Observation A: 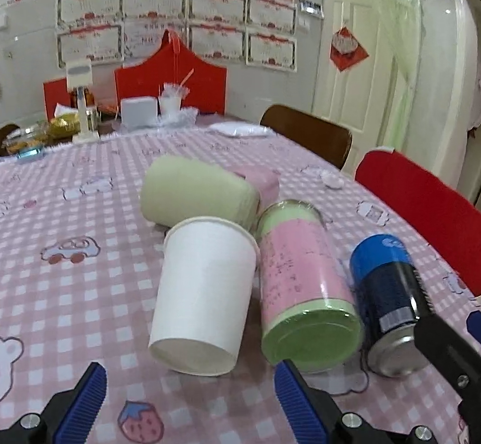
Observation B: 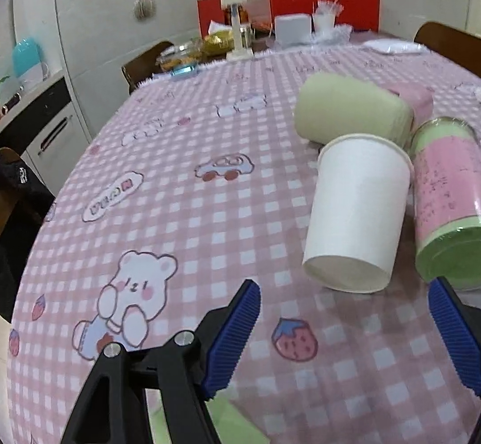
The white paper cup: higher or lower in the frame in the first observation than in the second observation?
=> lower
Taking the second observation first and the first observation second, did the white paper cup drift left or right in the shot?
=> left
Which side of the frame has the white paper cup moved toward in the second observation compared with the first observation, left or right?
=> right
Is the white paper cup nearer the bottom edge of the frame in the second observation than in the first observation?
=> no
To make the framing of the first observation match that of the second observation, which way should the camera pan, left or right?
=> left
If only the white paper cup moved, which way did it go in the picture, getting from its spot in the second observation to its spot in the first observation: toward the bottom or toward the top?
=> toward the bottom
